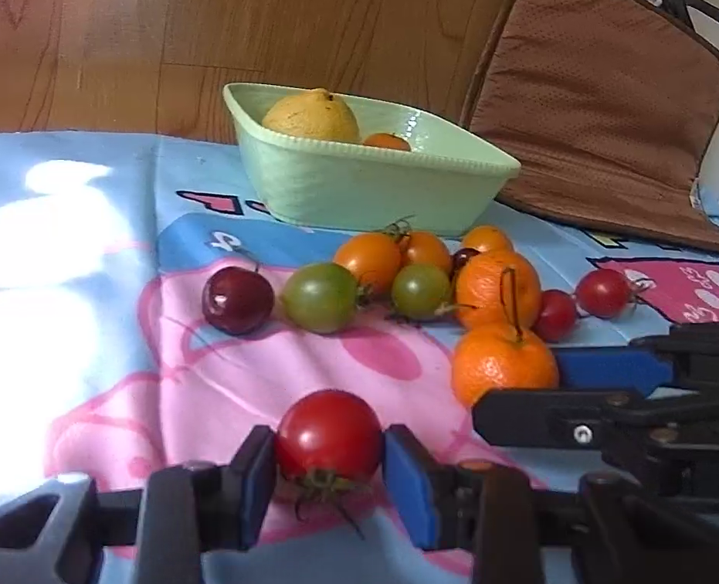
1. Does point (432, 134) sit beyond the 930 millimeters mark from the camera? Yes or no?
no
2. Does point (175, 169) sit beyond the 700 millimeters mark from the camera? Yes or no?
no
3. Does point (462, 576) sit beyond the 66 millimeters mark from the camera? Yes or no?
yes
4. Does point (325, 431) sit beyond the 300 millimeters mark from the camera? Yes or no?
no
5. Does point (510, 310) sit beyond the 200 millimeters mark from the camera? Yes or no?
yes
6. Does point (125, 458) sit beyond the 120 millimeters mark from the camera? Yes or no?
yes
